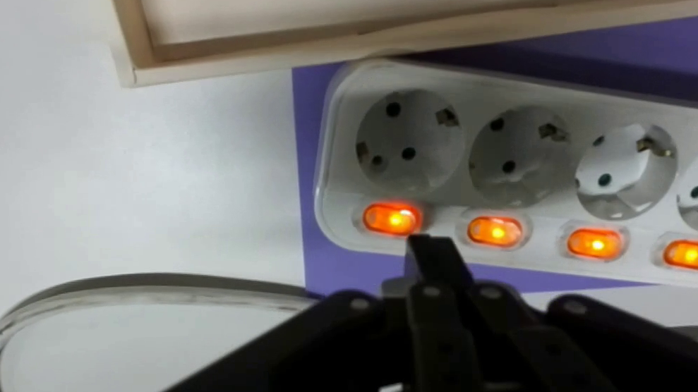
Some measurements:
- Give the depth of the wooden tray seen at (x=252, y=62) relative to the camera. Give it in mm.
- Around 185mm.
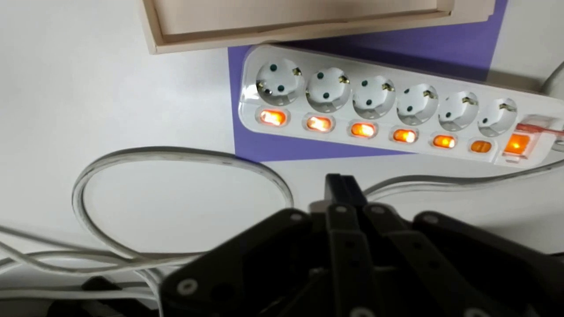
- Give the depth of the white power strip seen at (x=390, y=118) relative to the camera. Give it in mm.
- Around 290mm.
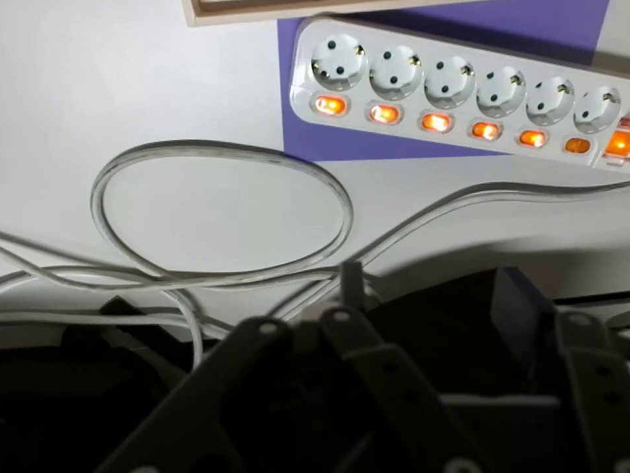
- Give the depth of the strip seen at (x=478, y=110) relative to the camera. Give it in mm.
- Around 361mm.
